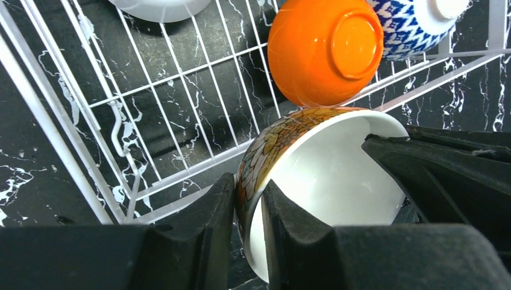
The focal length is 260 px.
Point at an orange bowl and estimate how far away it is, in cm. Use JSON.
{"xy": [325, 40], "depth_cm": 21.2}
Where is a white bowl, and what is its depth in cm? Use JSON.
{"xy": [160, 12], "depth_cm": 19.6}
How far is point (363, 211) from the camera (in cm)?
17.9
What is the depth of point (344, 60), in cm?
21.7
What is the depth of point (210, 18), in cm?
26.6
